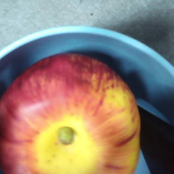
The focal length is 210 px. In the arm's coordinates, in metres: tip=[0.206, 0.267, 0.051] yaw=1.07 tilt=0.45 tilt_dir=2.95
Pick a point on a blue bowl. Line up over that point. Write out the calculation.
Blue bowl: at (54, 40)
Spot straight below the gripper: (68, 112)
Error right in the picture ≈ -0.005 m
Error up in the picture ≈ 0.038 m
Picture right, in the arm's axes = (cos(yaw), sin(yaw)) = (cos(1.07), sin(1.07)) = (0.480, 0.877)
Picture up, in the arm's axes = (-sin(yaw), cos(yaw)) = (-0.877, 0.480)
Move = error right × picture right + error up × picture up = -0.005 × (0.480, 0.877) + 0.038 × (-0.877, 0.480) = (-0.036, 0.014) m
Target = tip + move = (0.206, 0.267) + (-0.036, 0.014) = (0.170, 0.281) m
Distance to move = √((-0.036)² + 0.014²) = 0.039 m
Lined up to begin with (within 0.02 m)? 0.039 ≥ 0.02, so no
